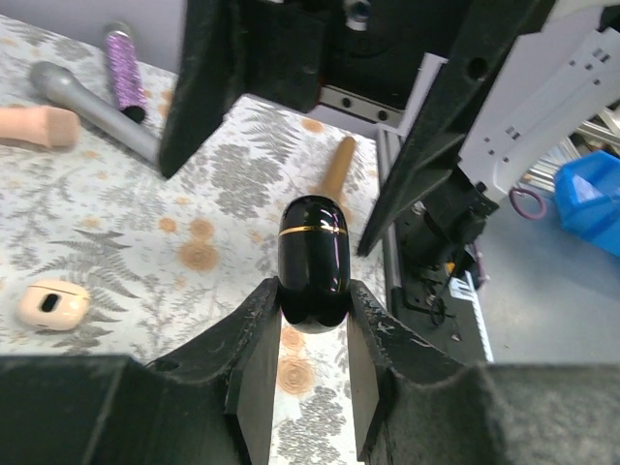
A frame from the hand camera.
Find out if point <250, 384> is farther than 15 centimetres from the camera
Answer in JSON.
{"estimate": false}

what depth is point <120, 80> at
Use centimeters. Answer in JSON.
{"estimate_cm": 60.4}

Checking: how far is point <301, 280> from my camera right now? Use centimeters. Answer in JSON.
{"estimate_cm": 12.0}

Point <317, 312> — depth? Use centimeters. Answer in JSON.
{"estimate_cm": 12.2}

